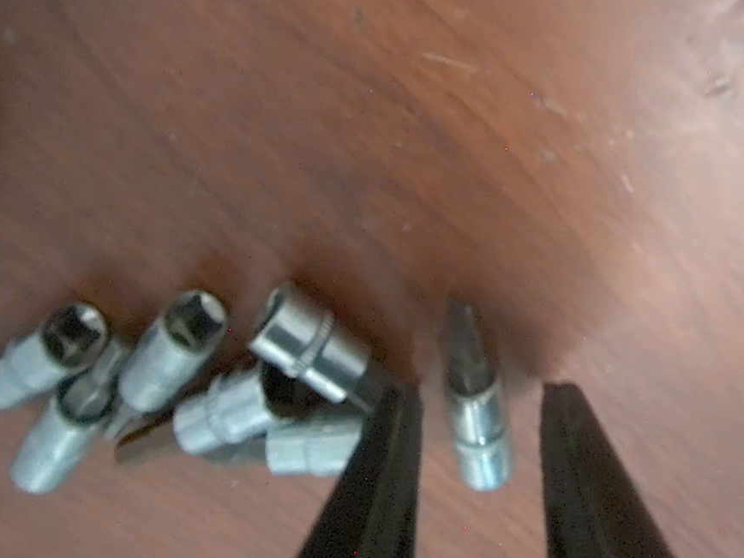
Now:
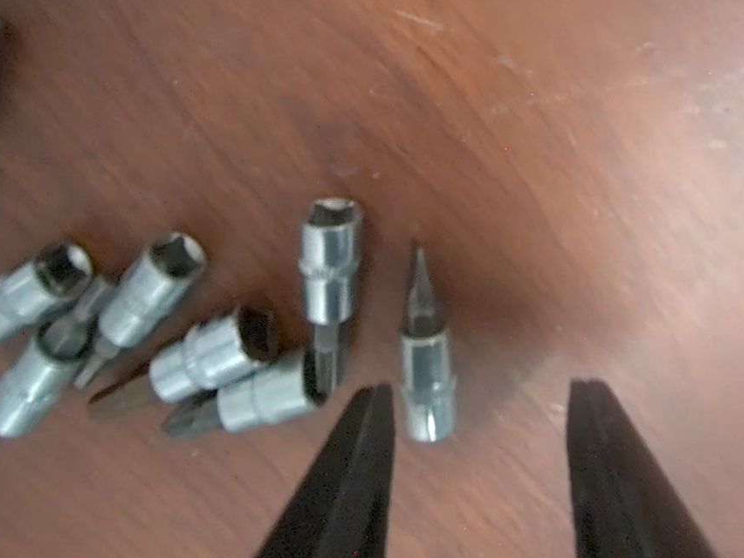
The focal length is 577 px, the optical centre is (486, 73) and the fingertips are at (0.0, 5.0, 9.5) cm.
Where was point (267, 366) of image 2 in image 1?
[296, 422]
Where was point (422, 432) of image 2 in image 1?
[479, 481]
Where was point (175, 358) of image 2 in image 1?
[198, 411]
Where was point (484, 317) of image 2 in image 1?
[529, 362]
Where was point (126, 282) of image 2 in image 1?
[142, 350]
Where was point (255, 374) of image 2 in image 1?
[284, 430]
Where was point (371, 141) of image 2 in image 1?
[400, 194]
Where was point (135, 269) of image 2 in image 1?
[150, 337]
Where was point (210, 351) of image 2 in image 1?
[234, 408]
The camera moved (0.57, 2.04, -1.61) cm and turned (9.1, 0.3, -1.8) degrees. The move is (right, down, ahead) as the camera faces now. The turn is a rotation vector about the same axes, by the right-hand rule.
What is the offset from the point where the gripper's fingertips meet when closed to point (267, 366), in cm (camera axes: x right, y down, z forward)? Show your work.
Match in image 1: (296, 422)
Lens distortion: small
Without the rotation = (296, 422) rotated by (-9.1, -0.3, 1.8) degrees = (256, 555)
Shift in y = 555 - 366 = 189 px
Pixels from centre = 555 - 73 = 482 px
Depth = (focal length · move down - pixels from centre · move ahead) / shift = (577 · 2.04 - 482 · (-1.61)) / 189 = (1177.08 - (-776.02)) / 189 = 1953.1 / 189 = 10.3 cm
Right of the camera ≈ -3.9 cm
Down from the camera ≈ 4.9 cm
Offset = (right, down, depth) - fingertips = (-3.9, 4.9, 10.3) - (0.0, 5.0, 9.5) = (-3.9, -0.1, 0.8) cm
Between the fingers? maybe
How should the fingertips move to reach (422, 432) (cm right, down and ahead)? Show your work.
Match in image 1: (479, 481)
Lens distortion: small
Without the rotation = (479, 481) rotated by (-9.1, -0.3, 1.8) degrees = (459, 637)
Shift in y = 637 - 432 = 205 px
Pixels from centre = 637 - 73 = 564 px
Depth = (focal length · move down - pixels from centre · move ahead) / shift = (577 · 2.04 - 564 · (-1.61)) / 205 = (1177.08 - (-908.04)) / 205 = 2085.12 / 205 = 10.2 cm
Right of the camera ≈ -1.1 cm
Down from the camera ≈ 5.9 cm
Offset = (right, down, depth) - fingertips = (-1.1, 5.9, 10.2) - (0.0, 5.0, 9.5) = (-1.1, 0.9, 0.7) cm
Between the fingers? maybe
